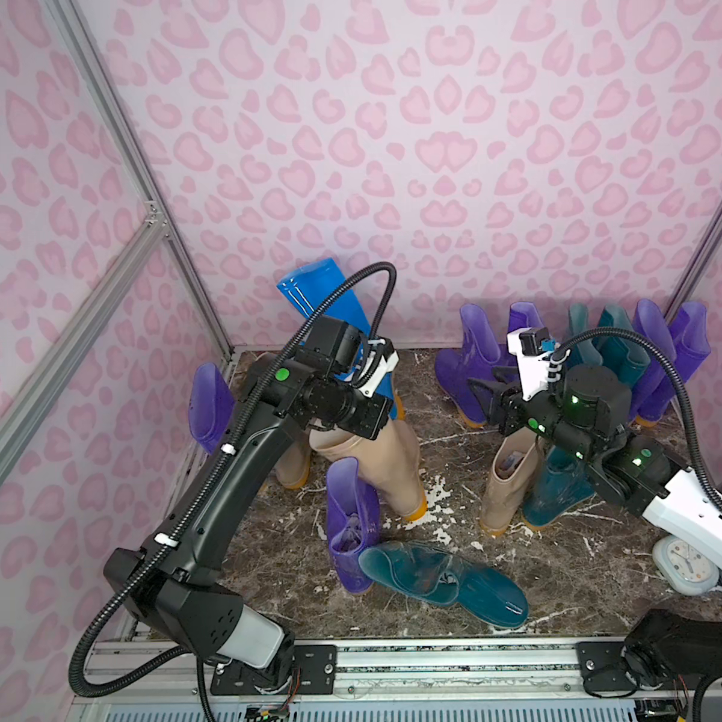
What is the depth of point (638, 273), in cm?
109.7
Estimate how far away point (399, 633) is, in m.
0.791
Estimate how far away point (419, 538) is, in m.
0.899
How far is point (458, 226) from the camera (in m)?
1.013
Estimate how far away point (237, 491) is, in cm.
44.0
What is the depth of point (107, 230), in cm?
82.3
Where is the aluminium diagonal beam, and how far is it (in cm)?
(152, 230), 90.7 cm
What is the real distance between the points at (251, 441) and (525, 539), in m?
0.633
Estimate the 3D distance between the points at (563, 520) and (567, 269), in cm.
58.8
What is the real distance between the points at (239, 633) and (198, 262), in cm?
85.0
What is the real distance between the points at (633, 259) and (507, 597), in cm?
80.9
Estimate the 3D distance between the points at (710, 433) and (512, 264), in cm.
61.5
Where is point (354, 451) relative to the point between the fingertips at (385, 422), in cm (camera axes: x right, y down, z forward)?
-4.6, 4.2, -4.0
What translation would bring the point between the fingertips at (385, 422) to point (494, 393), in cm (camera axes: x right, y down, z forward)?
15.5, -4.9, -13.1
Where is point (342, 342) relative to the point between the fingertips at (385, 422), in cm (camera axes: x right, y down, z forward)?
-4.2, -11.5, -17.2
